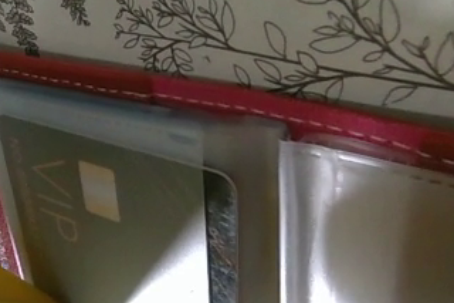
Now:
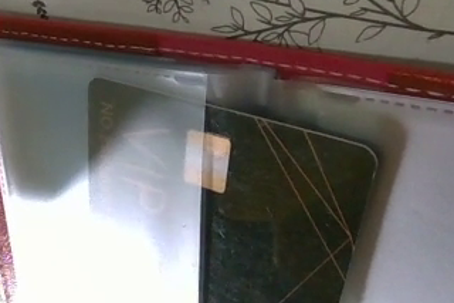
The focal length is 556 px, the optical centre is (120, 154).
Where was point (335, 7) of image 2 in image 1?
[354, 65]
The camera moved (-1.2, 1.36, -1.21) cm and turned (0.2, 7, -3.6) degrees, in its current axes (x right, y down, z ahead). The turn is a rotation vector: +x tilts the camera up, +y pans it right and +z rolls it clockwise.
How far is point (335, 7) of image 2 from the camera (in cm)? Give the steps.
Same point in image 1: (354, 65)
Lens distortion: small
Without the rotation = (354, 65) rotated by (-0.2, -7, 3.6) degrees = (282, 83)
Parallax in y = 83 − 7 = 76 px
Pixels from centre = 83 − 154 = -71 px
Depth = (focal length × move down − pixels from centre × move ahead) / parallax = (556 × 1.36 − (-71) × (-1.21)) / 76 = (756.16 − 85.91) / 76 = 670.25 / 76 = 8.8 cm
